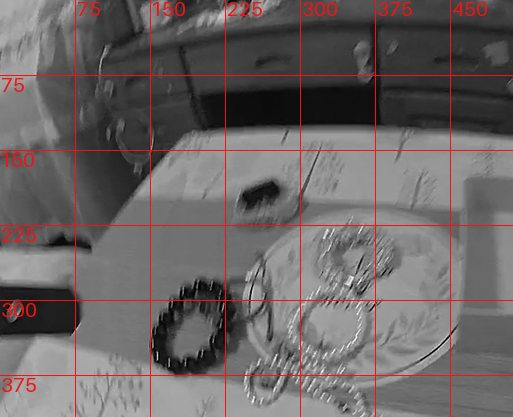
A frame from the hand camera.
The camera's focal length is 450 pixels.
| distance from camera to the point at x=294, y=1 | 1198 millimetres |
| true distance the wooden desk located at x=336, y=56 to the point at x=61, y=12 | 967 millimetres |
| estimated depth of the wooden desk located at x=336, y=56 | 1045 millimetres |
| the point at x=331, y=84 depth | 1094 millimetres |
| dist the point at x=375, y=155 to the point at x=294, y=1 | 811 millimetres |
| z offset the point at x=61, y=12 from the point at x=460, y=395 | 1059 millimetres |
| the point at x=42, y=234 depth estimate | 1826 millimetres |
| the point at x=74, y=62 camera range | 1424 millimetres |
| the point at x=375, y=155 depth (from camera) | 578 millimetres |
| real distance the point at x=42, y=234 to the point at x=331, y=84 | 1380 millimetres |
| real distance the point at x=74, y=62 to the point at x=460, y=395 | 1524 millimetres |
